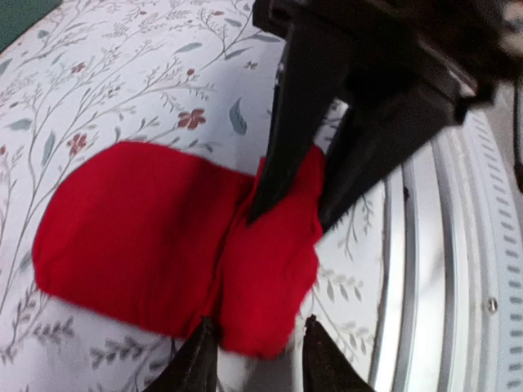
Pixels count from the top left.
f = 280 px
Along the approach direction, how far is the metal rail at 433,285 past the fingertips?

roughly 0.028 meters

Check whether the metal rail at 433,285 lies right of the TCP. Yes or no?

yes

